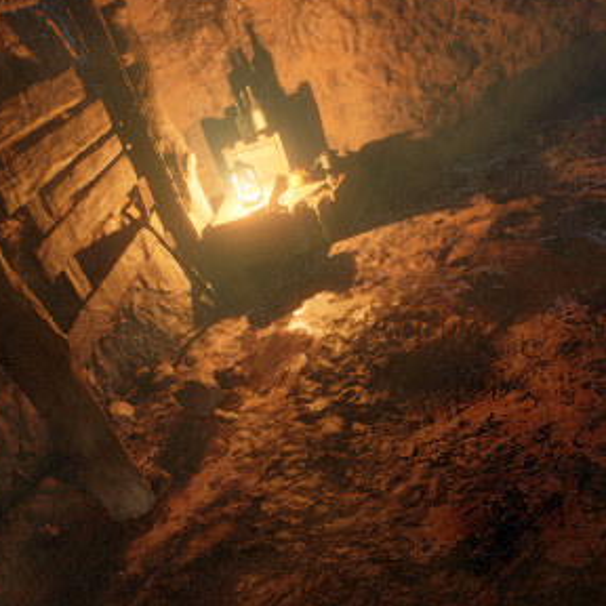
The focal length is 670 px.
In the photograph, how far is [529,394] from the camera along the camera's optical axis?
4.05 m

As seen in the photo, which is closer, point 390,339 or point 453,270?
point 390,339

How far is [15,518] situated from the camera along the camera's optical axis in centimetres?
457

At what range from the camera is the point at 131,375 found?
573cm

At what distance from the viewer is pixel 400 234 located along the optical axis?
639cm

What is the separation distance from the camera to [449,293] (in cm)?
506

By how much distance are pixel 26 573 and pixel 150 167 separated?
373 cm

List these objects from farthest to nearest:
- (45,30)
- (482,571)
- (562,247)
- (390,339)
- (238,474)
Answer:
(45,30) → (562,247) → (390,339) → (238,474) → (482,571)

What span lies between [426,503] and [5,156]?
3391 millimetres

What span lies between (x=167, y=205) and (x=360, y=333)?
257cm

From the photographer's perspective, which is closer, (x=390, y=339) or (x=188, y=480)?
(x=188, y=480)

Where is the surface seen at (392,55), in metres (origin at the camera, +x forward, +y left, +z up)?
(7.58, -0.96, 2.57)

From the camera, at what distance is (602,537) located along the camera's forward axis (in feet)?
9.36

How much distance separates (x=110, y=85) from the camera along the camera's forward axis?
20.0ft

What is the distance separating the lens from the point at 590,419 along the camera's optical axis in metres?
3.71

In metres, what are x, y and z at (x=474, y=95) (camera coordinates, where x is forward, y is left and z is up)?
(7.79, -1.90, 2.23)

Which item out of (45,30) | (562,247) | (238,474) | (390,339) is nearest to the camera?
(238,474)

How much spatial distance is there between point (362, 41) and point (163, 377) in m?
4.25

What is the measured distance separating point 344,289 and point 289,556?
275cm

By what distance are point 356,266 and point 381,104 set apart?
238cm

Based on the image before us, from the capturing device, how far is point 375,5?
736 cm

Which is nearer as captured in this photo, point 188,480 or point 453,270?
point 188,480

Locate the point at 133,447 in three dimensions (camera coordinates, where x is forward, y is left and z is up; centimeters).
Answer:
(500, 128, -111)
